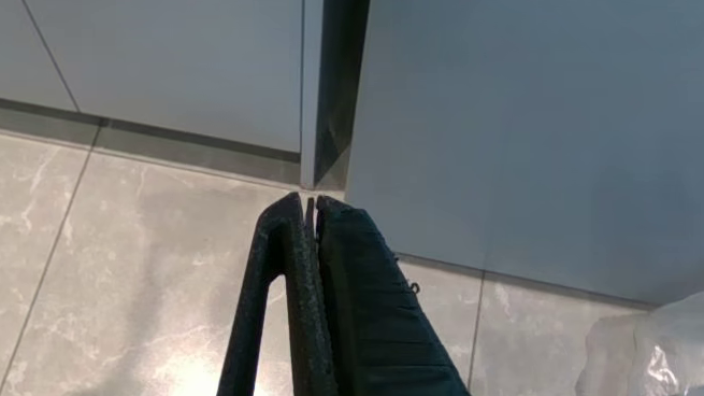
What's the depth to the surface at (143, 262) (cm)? 86.5 centimetres
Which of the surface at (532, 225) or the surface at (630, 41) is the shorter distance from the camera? The surface at (630, 41)
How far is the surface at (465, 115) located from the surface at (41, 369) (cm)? 59.2 centimetres
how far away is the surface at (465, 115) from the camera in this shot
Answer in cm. 61.1 centimetres
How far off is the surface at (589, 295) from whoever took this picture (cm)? 88.8 centimetres
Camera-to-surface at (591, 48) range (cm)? 51.9 centimetres
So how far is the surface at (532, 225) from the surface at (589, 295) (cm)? 19.1 centimetres
